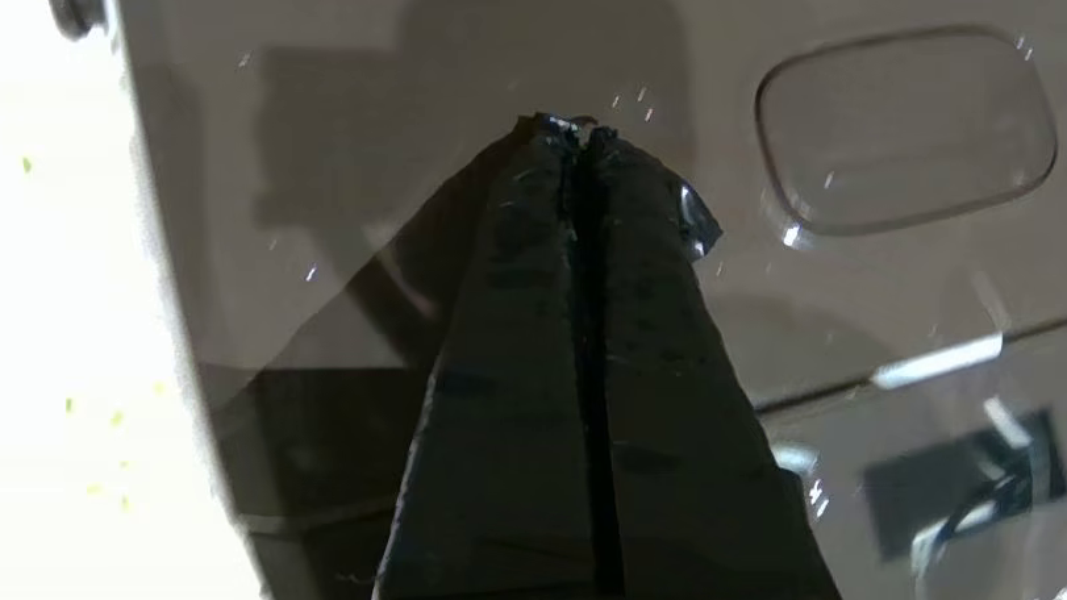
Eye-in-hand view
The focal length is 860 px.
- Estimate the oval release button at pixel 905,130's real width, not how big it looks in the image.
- 3.9 cm.
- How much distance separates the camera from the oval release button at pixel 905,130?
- 17.1 cm.
